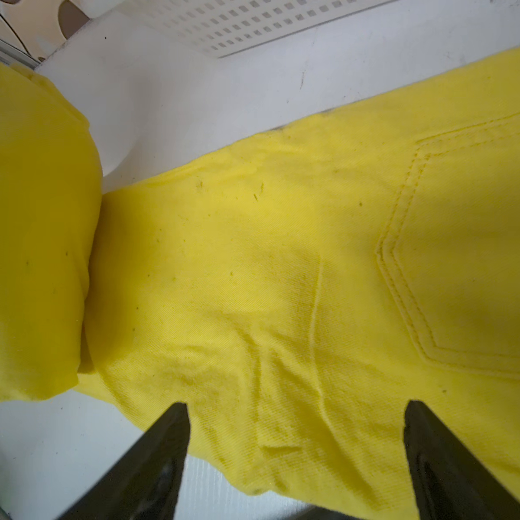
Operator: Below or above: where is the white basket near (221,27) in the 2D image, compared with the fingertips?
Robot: above
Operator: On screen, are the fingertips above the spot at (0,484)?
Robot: yes
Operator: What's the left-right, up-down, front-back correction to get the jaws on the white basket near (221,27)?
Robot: 0.060 m to the left, 0.139 m up and 0.233 m forward
